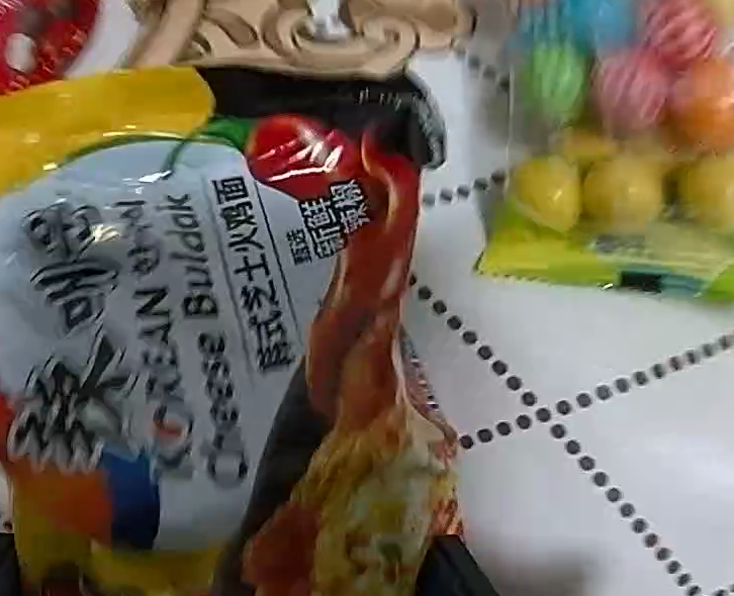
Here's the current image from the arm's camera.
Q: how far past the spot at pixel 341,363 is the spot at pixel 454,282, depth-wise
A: The spot at pixel 454,282 is 36 mm farther back.
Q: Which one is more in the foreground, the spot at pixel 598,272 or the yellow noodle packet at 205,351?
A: It looks like the yellow noodle packet at 205,351 is nearer.
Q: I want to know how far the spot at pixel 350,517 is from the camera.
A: Its depth is about 88 mm.
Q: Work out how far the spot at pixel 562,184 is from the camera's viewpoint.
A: It's 119 mm away.
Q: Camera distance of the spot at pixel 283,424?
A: I'd say 85 mm.
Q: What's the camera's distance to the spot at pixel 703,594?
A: That's 111 mm.
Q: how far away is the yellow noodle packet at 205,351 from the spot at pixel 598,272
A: Straight line: 77 mm.
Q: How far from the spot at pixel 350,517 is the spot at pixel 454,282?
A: About 54 mm, straight-line.
